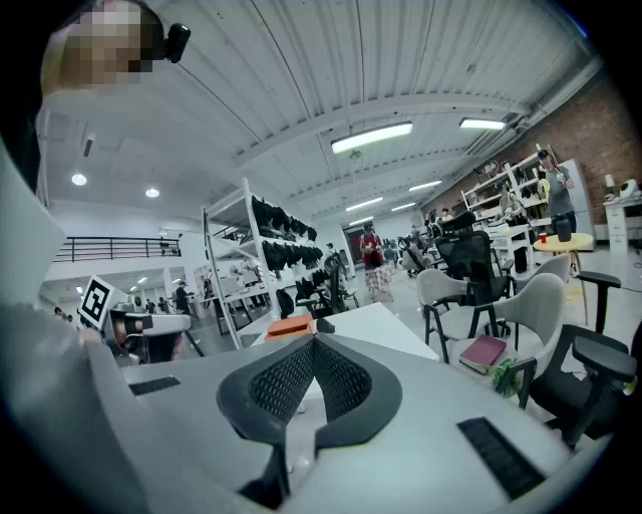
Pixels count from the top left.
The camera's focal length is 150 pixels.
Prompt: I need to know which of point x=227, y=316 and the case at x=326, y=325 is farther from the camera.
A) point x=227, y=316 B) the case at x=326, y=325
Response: A)

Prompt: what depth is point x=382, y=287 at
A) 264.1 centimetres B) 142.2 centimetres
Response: A)

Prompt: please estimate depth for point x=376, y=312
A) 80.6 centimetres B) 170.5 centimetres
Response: A)

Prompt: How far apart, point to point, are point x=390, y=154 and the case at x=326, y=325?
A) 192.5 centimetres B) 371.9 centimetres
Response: B)

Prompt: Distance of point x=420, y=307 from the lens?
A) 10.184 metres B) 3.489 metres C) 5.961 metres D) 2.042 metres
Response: D)

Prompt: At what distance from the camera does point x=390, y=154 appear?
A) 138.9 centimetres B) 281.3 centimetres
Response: B)

